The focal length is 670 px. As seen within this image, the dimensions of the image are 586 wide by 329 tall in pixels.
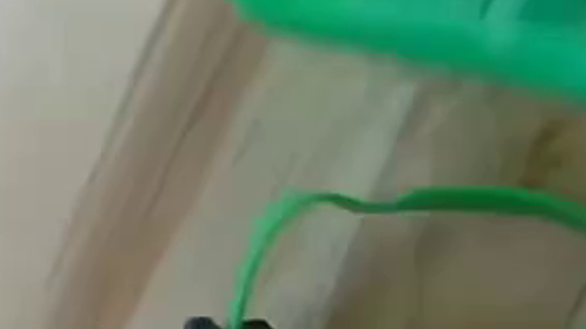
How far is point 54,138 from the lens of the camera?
11.7cm

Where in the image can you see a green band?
[475,297]

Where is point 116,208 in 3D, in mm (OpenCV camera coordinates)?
(-32, 8, 118)

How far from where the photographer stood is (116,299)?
0.118 meters

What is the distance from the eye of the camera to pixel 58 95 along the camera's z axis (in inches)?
4.59

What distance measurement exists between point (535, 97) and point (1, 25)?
93 millimetres

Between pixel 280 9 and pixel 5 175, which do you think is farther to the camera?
pixel 5 175

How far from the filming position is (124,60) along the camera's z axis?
117 mm

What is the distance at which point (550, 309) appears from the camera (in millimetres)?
121

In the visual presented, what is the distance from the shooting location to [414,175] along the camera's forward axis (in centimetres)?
11.9

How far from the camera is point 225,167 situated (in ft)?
0.387

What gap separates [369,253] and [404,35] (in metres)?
0.062

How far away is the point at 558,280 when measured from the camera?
121 millimetres

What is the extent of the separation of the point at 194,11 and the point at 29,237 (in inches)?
1.99

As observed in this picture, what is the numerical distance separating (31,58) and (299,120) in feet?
0.161

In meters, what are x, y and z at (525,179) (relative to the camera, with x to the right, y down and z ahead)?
(0.038, 0.003, 0.119)
